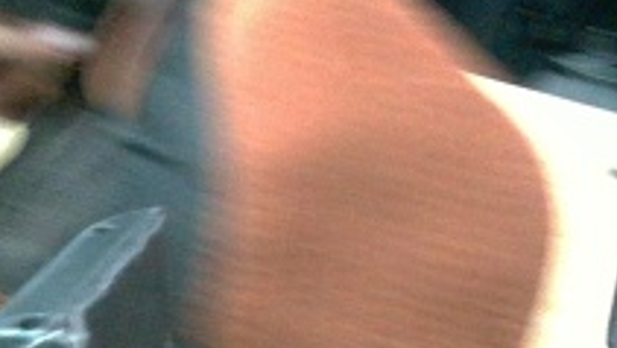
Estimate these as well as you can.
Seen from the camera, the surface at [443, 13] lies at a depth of 200.7 cm.
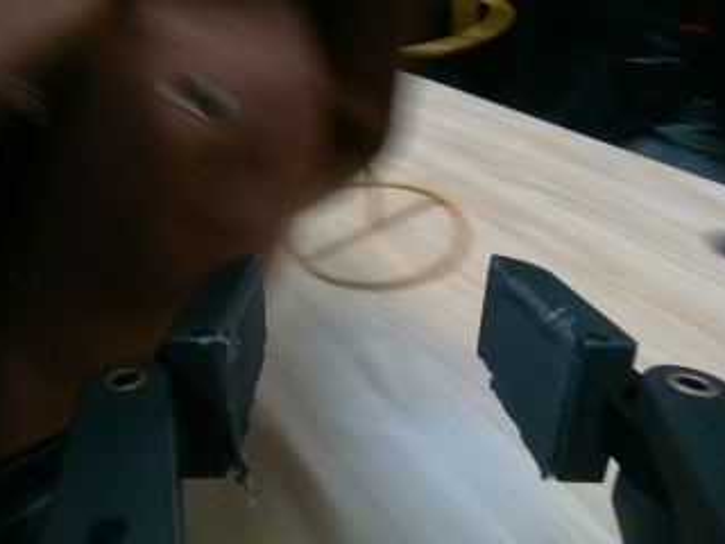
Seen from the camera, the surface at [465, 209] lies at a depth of 47.4 cm.
